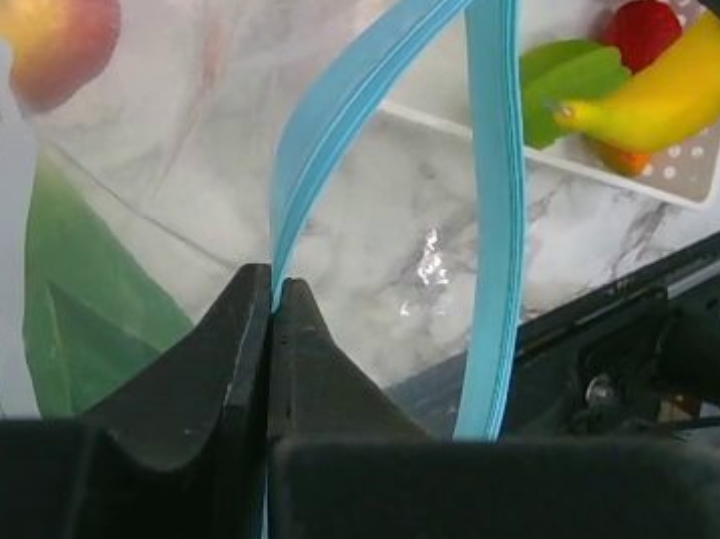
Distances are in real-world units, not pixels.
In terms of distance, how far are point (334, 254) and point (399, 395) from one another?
0.106m

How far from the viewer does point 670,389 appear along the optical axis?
0.630m

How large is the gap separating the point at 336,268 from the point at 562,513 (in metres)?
0.417

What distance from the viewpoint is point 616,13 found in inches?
20.58

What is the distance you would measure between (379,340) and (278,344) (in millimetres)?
375

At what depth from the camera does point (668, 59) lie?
35.4cm

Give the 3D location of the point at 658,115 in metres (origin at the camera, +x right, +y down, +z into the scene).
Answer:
(0.131, -0.068, 0.350)

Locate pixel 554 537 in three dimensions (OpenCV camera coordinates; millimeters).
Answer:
(8, 11, 33)

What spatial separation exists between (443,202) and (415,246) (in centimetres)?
3.3

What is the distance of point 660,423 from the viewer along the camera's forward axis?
0.657 m

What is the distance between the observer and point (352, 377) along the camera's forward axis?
9.6 cm

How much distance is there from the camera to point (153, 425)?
0.255ft

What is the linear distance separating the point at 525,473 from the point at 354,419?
0.048 metres

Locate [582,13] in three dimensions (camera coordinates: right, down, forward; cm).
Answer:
(14.8, -17.1, 52.1)

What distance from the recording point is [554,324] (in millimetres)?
571

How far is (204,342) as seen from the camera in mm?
104

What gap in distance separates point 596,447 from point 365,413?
5.0 centimetres

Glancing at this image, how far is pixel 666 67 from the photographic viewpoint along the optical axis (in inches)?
13.83
